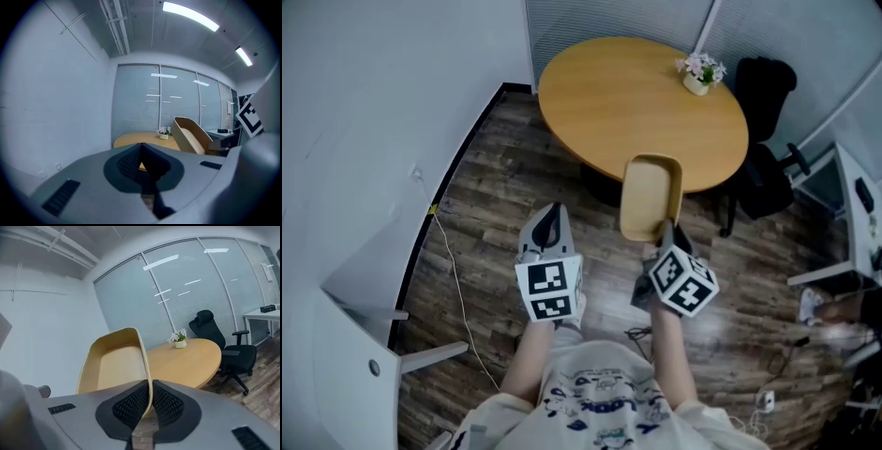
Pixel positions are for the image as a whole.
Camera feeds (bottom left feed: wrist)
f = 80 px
The distance between the lens and the container at x=115, y=367 is 159 mm.
Relative to the camera, the surface at x=181, y=291 sits at a depth of 1007 mm.
The distance of the container at x=115, y=367 from the surface at x=215, y=337 is about 1193 mm.
